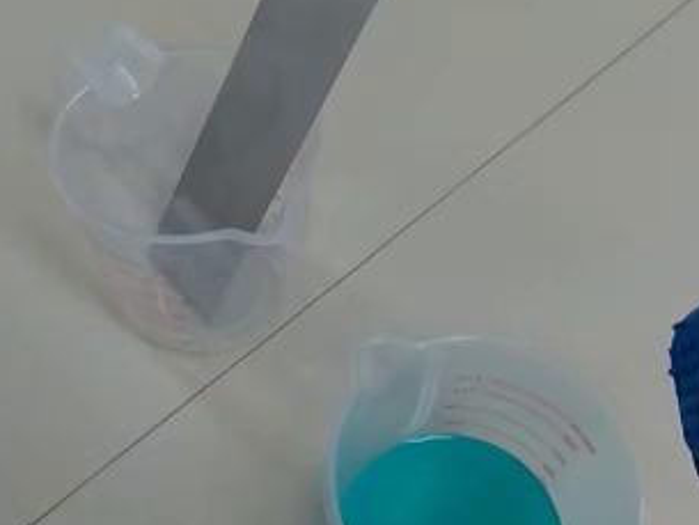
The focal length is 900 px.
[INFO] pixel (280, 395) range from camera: 358 mm
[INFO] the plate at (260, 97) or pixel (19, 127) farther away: pixel (19, 127)
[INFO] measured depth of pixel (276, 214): 336 mm
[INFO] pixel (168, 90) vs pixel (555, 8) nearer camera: pixel (168, 90)
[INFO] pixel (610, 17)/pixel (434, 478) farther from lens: pixel (610, 17)
